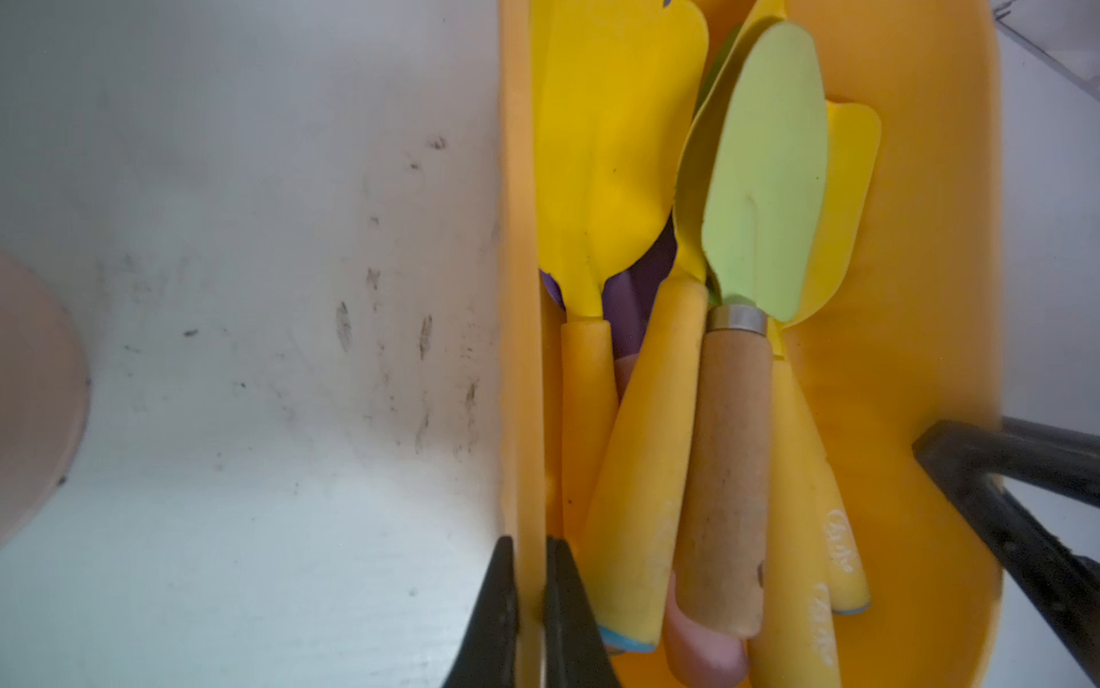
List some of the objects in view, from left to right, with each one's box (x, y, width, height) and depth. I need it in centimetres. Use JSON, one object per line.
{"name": "yellow garden trowel", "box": [531, 0, 176, 550], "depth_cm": 12.3}
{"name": "yellow garden trowel", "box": [769, 103, 112, 511], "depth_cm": 14.6}

